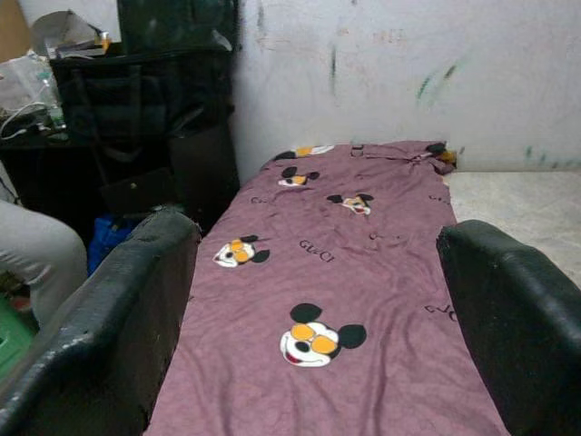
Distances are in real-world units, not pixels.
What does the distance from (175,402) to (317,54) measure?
3.352 ft

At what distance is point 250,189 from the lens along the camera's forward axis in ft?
3.694

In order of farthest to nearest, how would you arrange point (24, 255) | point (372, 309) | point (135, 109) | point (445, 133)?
point (445, 133)
point (135, 109)
point (24, 255)
point (372, 309)

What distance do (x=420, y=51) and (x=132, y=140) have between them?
2.803ft

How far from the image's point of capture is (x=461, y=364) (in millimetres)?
504

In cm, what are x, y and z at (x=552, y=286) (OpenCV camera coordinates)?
(4.6, 1.2, 6.5)

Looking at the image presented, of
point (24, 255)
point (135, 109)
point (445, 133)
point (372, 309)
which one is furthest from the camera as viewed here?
point (445, 133)

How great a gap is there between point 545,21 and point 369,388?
1.030 meters

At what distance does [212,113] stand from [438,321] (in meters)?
0.790

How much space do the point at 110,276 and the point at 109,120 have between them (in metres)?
1.083

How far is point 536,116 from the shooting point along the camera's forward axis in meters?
1.053

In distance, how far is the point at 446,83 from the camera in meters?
1.085

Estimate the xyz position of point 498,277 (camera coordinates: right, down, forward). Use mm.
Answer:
(42, 12, 74)

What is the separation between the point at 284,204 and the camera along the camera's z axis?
1.004m

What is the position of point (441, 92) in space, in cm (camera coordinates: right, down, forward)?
(45.0, -36.6, 109.7)

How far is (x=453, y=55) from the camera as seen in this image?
1051 millimetres

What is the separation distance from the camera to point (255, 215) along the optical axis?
38.32 inches

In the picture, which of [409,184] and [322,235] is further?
[409,184]

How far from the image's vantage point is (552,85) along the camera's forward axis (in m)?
1.013

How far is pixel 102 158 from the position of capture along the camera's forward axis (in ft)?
3.616

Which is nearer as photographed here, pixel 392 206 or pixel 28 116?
pixel 392 206

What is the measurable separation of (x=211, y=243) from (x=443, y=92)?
804mm

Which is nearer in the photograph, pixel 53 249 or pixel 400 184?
pixel 53 249
